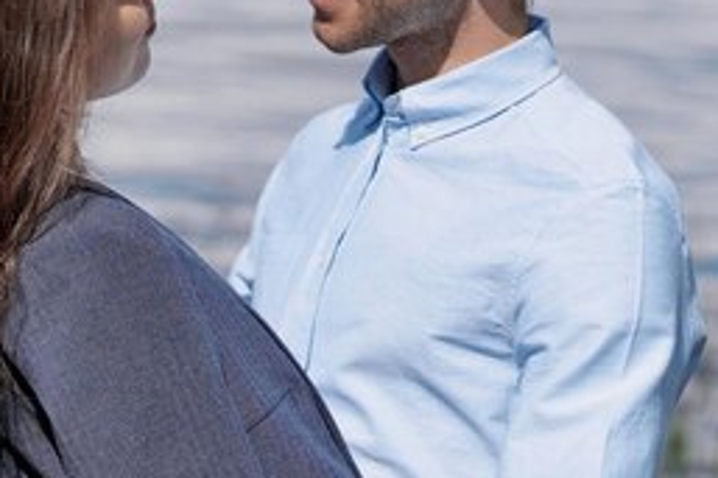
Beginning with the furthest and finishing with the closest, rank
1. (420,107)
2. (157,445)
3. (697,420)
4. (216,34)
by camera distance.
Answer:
(216,34), (697,420), (420,107), (157,445)

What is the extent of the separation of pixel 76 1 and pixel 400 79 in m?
0.44

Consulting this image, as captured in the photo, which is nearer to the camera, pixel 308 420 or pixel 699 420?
pixel 308 420

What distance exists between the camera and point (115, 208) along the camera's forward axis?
2.11 m

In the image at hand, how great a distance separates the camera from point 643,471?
2231mm

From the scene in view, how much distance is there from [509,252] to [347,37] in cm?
26

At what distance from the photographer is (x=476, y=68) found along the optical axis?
240 centimetres

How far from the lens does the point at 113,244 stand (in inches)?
82.1

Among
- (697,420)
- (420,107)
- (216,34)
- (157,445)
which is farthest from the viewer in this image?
(216,34)

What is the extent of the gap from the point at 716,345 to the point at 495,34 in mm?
4076

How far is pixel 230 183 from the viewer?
46.1 feet

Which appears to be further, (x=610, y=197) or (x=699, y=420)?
(x=699, y=420)

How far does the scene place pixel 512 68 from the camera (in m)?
2.40

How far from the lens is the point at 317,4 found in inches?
94.8

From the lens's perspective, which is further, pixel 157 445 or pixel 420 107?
pixel 420 107

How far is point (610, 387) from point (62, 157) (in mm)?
454

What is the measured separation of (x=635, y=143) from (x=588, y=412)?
23 cm

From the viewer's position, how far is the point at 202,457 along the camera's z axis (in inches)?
81.3

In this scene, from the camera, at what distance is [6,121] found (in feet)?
6.95

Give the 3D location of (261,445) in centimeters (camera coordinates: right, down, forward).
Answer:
(-7, 15, 214)

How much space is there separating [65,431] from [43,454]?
66 mm

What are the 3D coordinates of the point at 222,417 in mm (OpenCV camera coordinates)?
(-99, 129, 2069)

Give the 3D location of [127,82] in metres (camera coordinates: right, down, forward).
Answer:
(-0.18, -0.12, 2.22)
